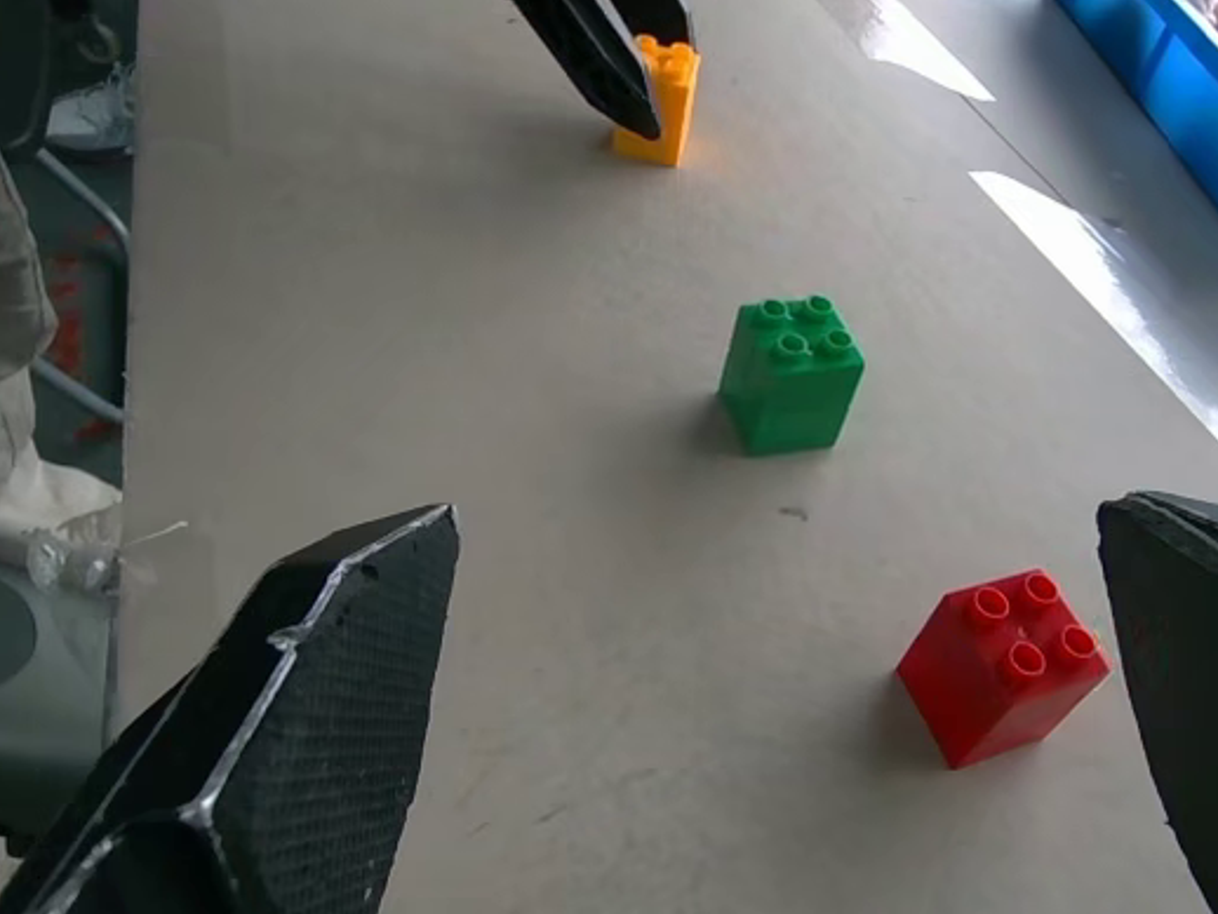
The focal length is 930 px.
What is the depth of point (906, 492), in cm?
29.3
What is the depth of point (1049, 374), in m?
0.35
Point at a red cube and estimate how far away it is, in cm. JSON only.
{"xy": [1002, 661], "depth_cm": 21.1}
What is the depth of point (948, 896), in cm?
20.5
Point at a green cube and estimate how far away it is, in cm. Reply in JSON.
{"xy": [793, 370], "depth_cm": 27.3}
